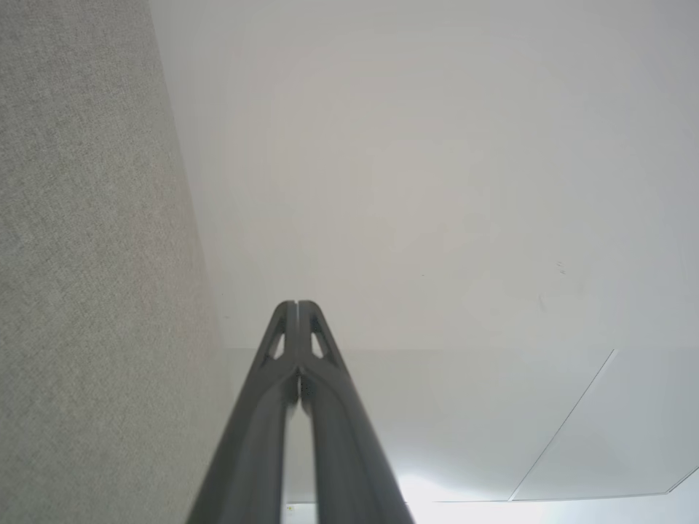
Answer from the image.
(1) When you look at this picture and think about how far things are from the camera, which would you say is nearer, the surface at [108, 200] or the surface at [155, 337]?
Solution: the surface at [108, 200]
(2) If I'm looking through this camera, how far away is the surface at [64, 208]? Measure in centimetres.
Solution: approximately 16.9 cm
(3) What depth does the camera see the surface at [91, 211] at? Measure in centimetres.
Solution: approximately 19.2 cm
